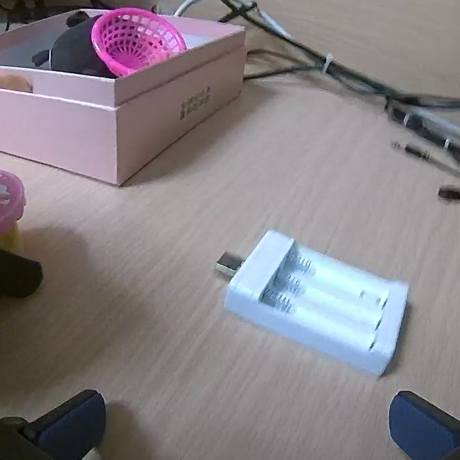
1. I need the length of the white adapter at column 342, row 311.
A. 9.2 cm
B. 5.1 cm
A.
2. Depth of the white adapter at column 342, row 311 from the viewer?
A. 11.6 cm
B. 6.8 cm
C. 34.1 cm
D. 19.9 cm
D.
